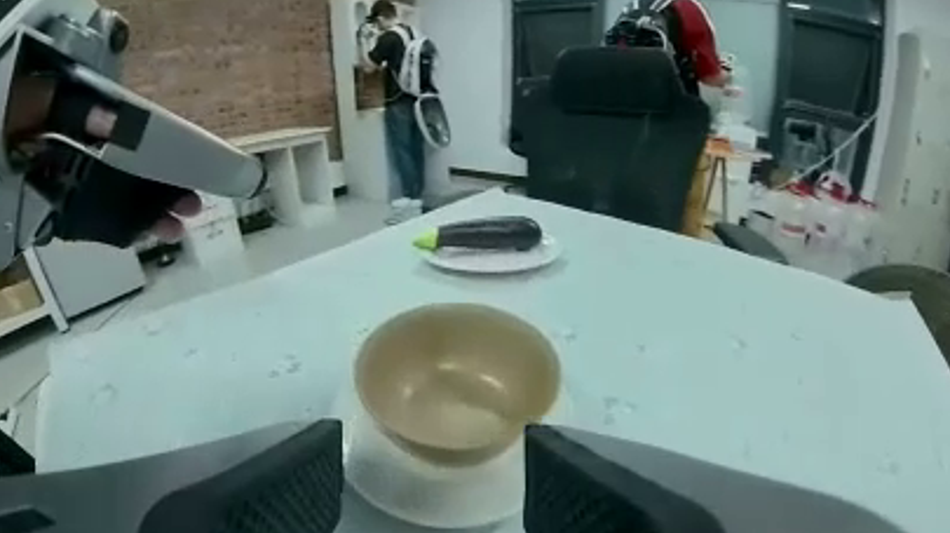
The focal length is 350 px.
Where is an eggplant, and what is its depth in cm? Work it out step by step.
Pixel: (500, 233)
Edge pixels: (423, 233), (543, 233)
Apparent span = 543 - 423 = 120 px
True span ≈ 14.8 cm
Distance from the camera = focal length × true span / apparent span = 350 × 14.8 / 120 = 43.2 cm
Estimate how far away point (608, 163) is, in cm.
87.8
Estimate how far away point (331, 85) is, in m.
3.170
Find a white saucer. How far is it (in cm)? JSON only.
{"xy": [446, 259], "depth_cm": 42.1}
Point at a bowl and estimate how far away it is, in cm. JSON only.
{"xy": [453, 379], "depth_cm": 23.6}
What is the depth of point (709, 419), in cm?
19.6
